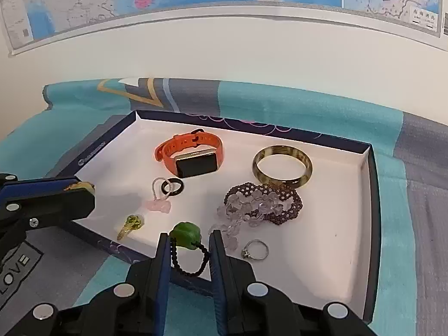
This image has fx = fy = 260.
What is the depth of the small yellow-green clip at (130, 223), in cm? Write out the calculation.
Physical size ≈ 2.3 cm
Edge pixels: (118, 232), (141, 217)
Apparent size = √((141 − 118)² + (232 − 217)²) = 27 px
Depth = focal length × physical size ÷ apparent size = 260 × 2.3 ÷ 27 = 22.1 cm
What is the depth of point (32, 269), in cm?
19.2
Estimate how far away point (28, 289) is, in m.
0.176
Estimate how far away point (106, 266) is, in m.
0.191
